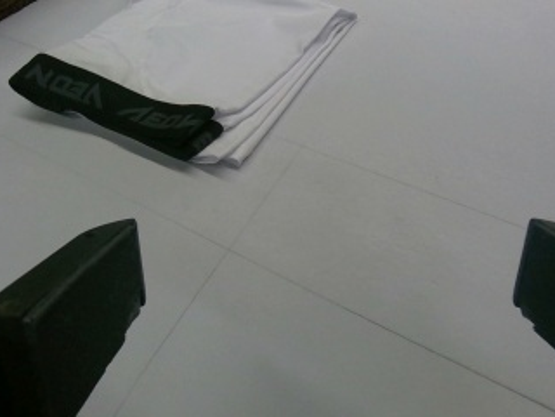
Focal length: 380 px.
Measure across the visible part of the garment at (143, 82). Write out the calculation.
True span: about 22.3 cm
Opposite edges: (11, 82), (304, 82)
Span in the image = 304 - 11 = 293 px
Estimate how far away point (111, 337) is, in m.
0.075
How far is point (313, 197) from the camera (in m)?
0.243
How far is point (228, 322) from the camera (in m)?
0.200
